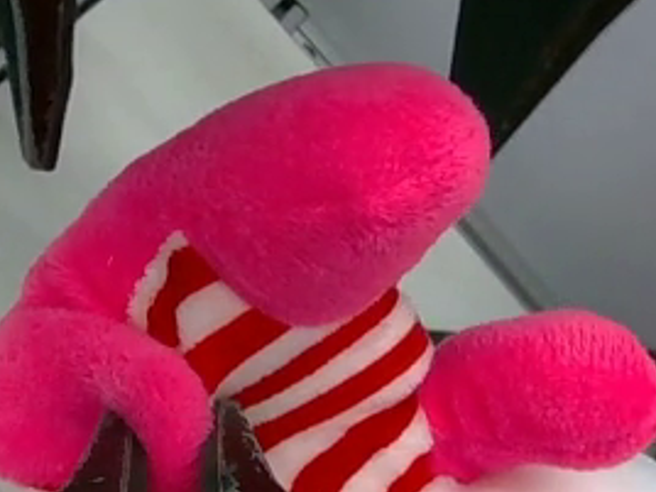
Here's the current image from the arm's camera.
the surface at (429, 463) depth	16.1 cm
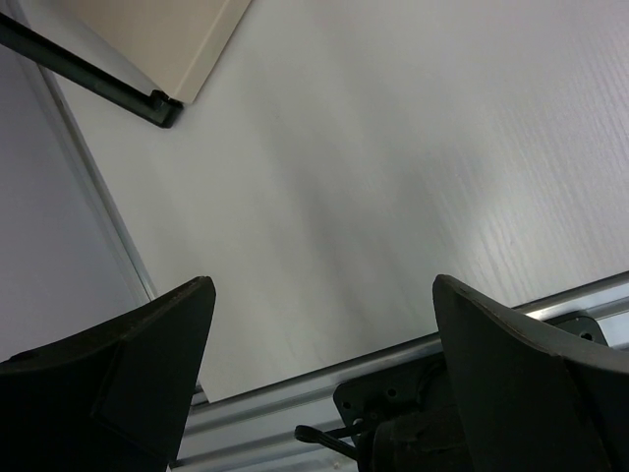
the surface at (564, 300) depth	26.0 cm
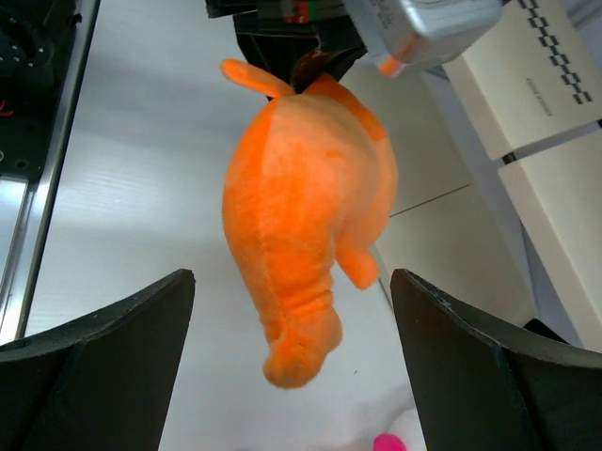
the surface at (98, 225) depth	36.2 cm
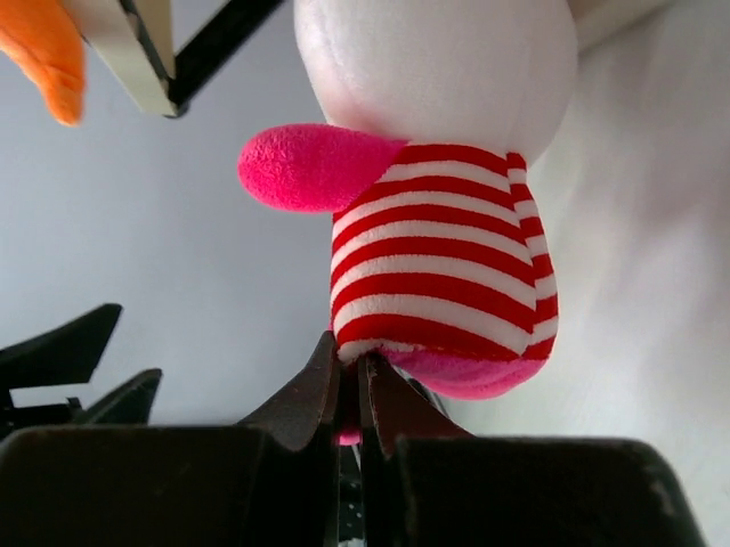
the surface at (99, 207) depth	52.3 cm
